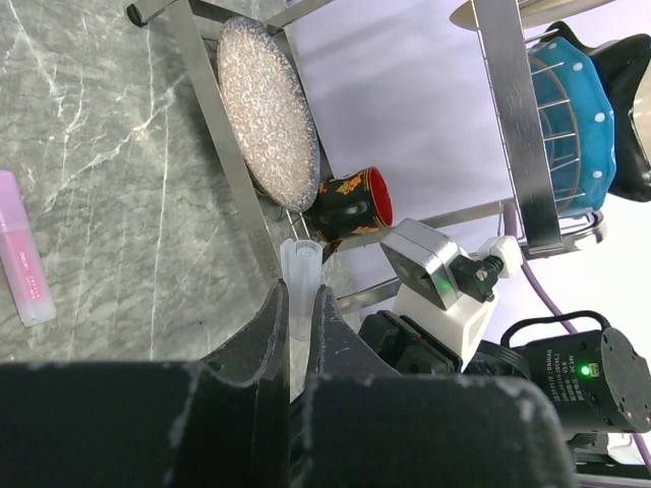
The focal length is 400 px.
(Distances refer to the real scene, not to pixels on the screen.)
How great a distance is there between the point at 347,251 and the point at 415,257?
0.61 meters

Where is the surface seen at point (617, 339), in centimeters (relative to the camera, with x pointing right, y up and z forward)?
(16.9, -5.3, 22.7)

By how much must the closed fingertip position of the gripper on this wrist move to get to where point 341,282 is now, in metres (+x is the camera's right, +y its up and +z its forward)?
(0.039, -0.051, 0.627)

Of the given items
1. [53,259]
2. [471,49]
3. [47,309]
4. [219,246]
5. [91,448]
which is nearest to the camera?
[91,448]

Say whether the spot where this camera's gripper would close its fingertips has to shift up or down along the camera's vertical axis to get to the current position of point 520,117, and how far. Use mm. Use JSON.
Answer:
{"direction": "up", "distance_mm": 132}

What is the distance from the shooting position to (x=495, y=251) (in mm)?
201

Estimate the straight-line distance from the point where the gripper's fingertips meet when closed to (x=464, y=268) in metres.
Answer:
0.09

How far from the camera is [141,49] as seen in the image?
17.53 inches

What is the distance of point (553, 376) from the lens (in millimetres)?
226

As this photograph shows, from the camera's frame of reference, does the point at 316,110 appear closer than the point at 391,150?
No

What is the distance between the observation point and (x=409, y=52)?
0.74 metres

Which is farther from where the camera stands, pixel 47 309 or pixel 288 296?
pixel 47 309

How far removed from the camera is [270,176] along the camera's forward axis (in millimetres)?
541

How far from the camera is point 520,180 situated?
0.37m

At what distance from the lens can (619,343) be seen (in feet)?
0.74

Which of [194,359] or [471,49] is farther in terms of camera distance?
[471,49]

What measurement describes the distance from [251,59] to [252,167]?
0.591ft

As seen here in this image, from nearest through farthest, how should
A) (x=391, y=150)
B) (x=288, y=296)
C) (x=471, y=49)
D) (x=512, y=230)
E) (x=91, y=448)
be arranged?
1. (x=91, y=448)
2. (x=288, y=296)
3. (x=512, y=230)
4. (x=471, y=49)
5. (x=391, y=150)

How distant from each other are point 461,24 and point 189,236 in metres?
0.38

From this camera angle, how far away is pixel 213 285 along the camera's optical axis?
0.48 meters

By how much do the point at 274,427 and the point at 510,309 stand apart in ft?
2.53

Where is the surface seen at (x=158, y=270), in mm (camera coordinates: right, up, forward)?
(-173, -25, 414)

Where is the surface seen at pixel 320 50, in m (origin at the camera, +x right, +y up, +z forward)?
(-0.007, 0.403, 0.814)

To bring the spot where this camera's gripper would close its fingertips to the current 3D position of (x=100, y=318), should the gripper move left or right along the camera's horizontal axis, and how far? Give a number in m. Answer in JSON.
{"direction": "left", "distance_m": 0.194}

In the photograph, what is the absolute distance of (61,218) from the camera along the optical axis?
0.34 metres

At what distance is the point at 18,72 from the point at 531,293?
78.1 centimetres

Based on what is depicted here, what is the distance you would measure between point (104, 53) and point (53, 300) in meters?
0.26
